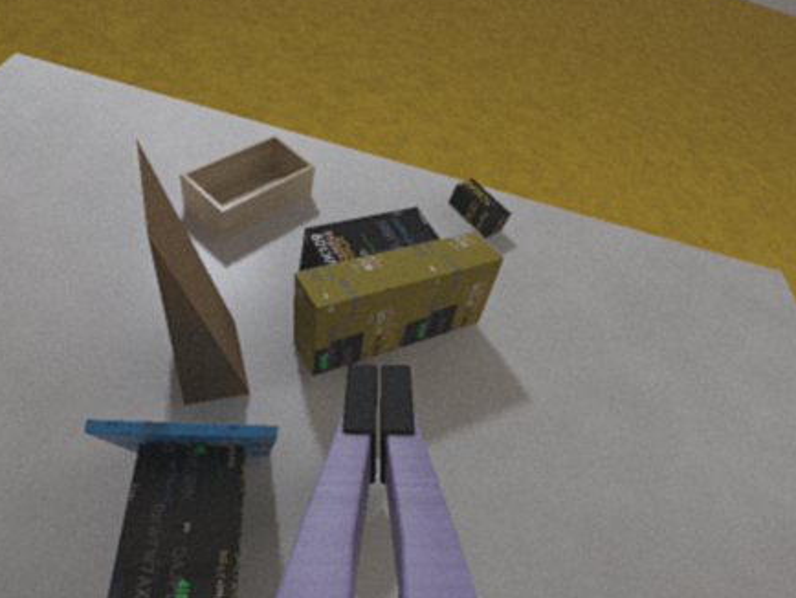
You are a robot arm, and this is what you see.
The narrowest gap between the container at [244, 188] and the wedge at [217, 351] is 0.088 m.
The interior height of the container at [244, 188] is 0.032 m.
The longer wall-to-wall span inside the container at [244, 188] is 0.103 m.
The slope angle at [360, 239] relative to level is 0 deg.
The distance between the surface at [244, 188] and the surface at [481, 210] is 0.239 m.
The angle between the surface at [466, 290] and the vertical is 11 deg.
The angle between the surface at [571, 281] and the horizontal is 0 deg.
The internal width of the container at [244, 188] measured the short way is 0.051 m.
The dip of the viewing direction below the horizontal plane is 48 deg.
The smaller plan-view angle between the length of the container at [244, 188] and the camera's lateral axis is 50 deg.
